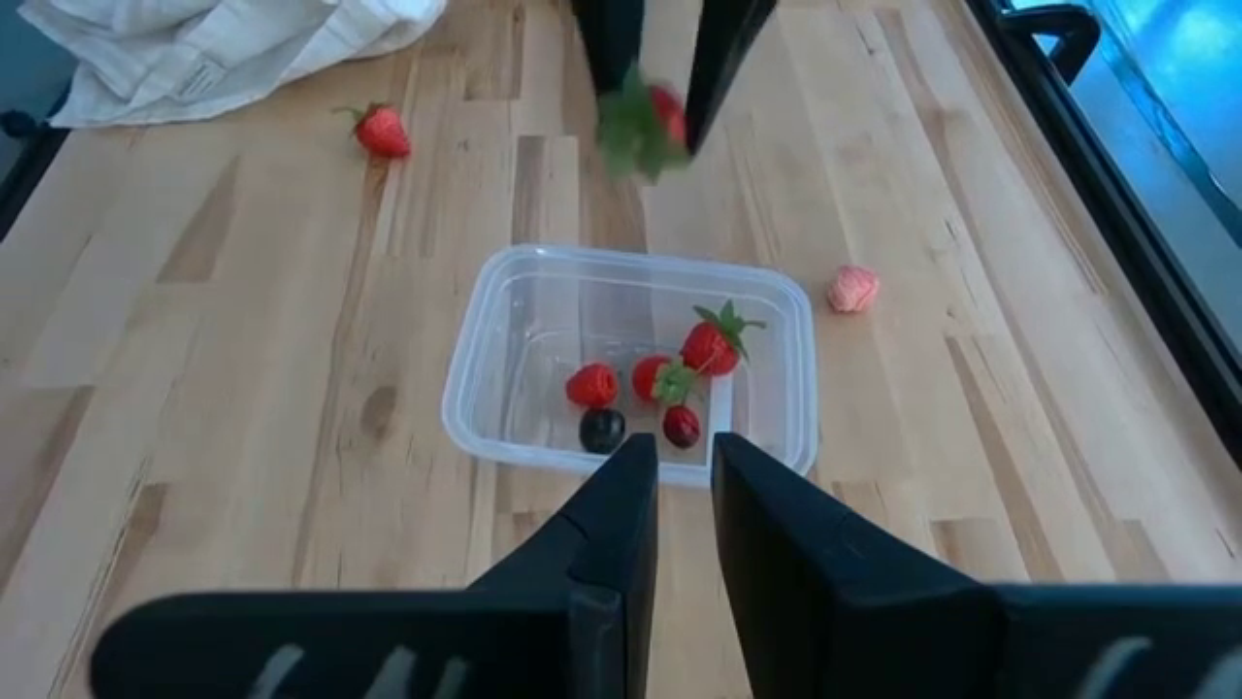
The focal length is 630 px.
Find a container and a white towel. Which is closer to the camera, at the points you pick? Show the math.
Container: pixel (575, 307), depth ~ 37.8 cm
White towel: pixel (183, 59), depth ~ 43.1 cm
Comparison: 37.8 < 43.1
Closer: container
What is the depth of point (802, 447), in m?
0.316
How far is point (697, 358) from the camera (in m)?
0.341
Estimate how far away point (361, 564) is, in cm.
29.6
